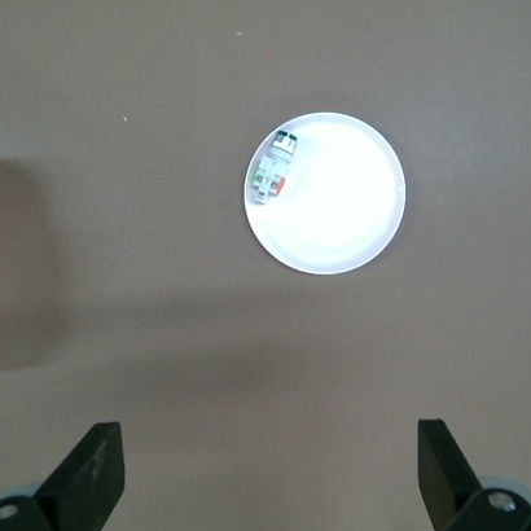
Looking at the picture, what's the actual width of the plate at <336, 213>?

around 0.185 metres

